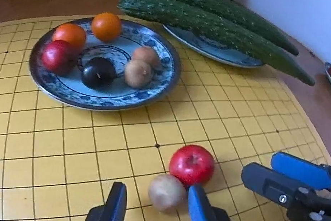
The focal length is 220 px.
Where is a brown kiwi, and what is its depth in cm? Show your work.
Location: (167, 193)
Endpoints: (152, 179), (179, 207)
Span in pixels = √((179 - 152)² + (207 - 179)²) = 39 px
True span ≈ 2.4 cm
Distance from the camera = focal length × true span / span in pixels = 220 × 2.4 / 39 = 13.5 cm
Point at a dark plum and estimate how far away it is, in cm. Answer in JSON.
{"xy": [98, 72], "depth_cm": 16.9}
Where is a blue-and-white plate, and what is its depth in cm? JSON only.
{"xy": [104, 99], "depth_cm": 17.8}
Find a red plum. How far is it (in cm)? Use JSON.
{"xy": [58, 57], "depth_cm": 16.3}
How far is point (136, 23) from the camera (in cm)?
24.4
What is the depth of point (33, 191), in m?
0.13
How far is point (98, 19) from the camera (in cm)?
20.7
